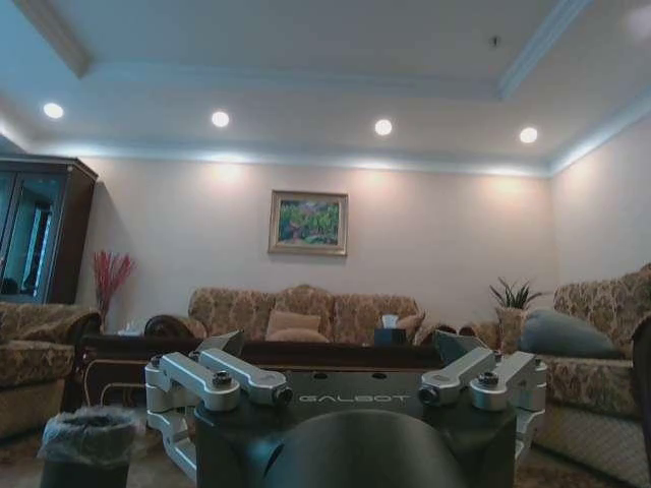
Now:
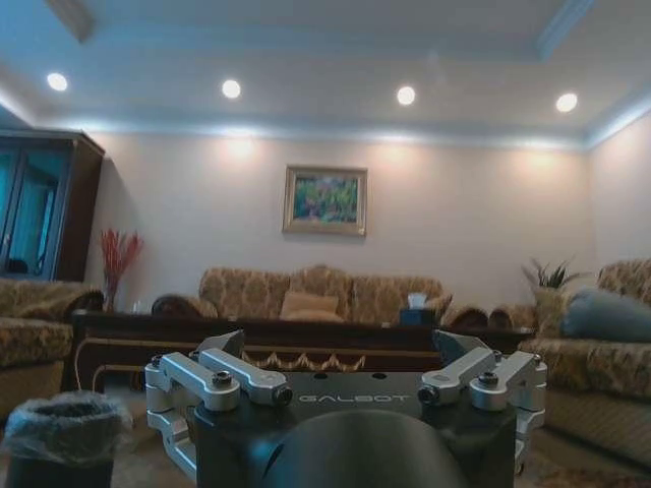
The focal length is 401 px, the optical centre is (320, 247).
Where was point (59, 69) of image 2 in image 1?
[56, 100]
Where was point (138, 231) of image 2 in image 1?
[130, 252]
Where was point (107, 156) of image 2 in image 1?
[99, 180]
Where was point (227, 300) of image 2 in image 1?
[215, 319]
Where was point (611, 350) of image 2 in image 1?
[554, 363]
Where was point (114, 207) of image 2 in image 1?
[105, 230]
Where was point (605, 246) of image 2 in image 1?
[566, 266]
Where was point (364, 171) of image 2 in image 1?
[345, 196]
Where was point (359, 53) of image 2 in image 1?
[339, 91]
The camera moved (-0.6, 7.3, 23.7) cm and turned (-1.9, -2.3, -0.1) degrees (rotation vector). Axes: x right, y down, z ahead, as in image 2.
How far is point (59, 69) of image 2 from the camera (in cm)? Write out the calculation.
In image 1: (56, 100)
Lens distortion: small
With the camera's turn undone = (56, 100) rotated by (1.9, 2.3, 0.1) degrees = (76, 88)
Disparity in y = 88 - 69 = 19 px
Pixels from centre = 88 - 247 = -159 px
Depth = (focal length * move down - pixels from centre * move ahead) / disparity = (401 * 7.3 - (-159) * 23.7) / 19 = (2927.3 - (-3768.3)) / 19 = 6695.6 / 19 = 352.4 cm
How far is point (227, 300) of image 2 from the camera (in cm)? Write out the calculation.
In image 1: (215, 319)
Lens distortion: small
With the camera's turn undone = (215, 319) rotated by (1.9, 2.3, 0.1) degrees = (232, 305)
Disparity in x = 232 - 227 = 5 px, too small to triangulate
Depth by eye ≈ 340.9 cm
